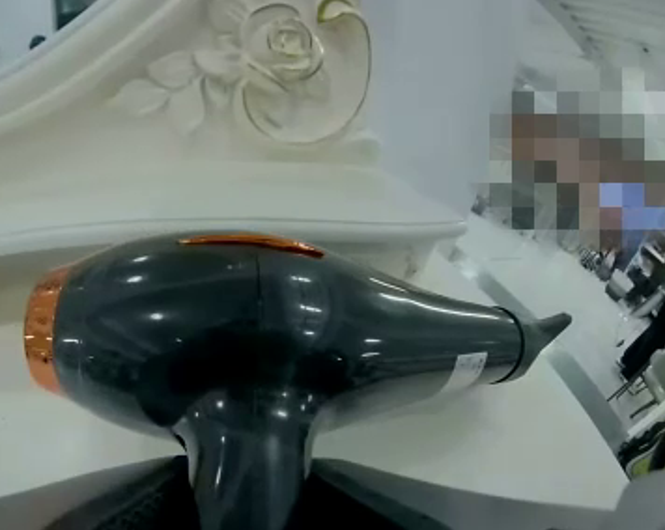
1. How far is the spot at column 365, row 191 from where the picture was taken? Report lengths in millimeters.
roughly 234 millimeters
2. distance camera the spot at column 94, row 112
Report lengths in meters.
roughly 0.164 meters
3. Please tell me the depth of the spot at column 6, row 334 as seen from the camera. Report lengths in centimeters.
roughly 11.5 centimeters
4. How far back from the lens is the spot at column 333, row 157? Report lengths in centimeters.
roughly 28.3 centimeters
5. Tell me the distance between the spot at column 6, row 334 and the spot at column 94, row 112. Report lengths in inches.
roughly 7.5 inches
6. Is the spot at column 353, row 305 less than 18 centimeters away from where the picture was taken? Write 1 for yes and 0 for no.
1
